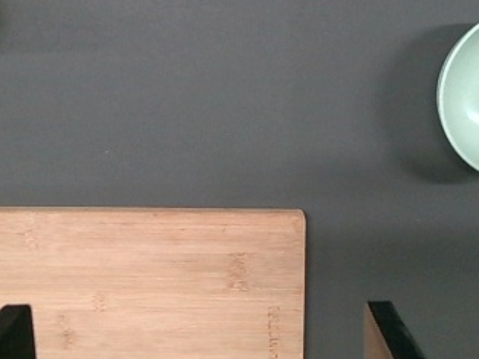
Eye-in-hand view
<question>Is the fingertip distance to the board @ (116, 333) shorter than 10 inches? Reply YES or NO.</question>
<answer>NO.</answer>
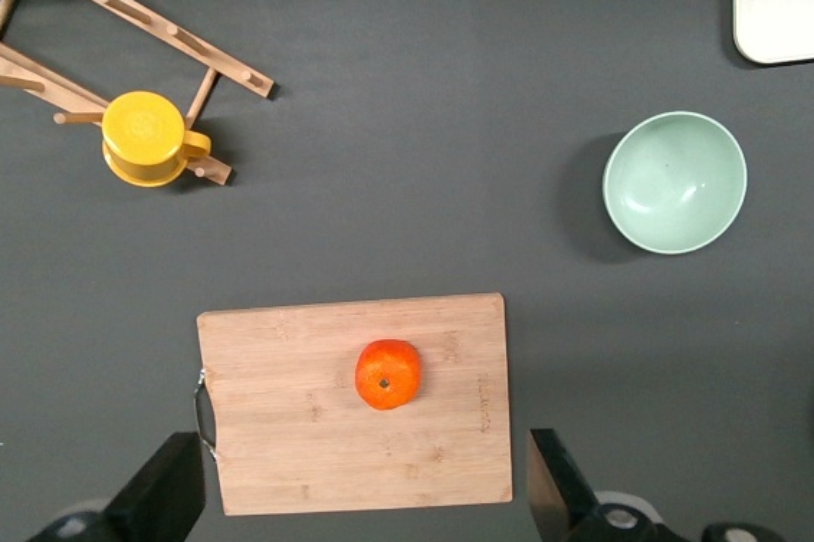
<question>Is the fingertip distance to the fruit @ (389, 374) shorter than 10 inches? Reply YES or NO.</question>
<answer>NO.</answer>
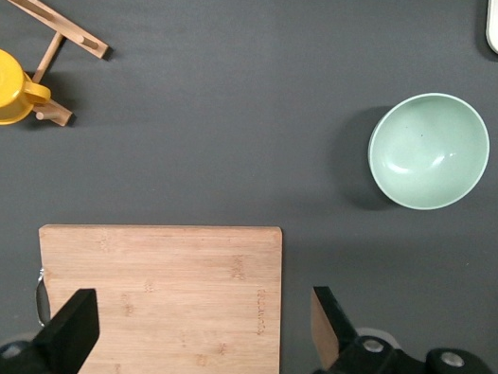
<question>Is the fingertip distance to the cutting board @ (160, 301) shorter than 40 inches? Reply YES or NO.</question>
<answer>YES.</answer>
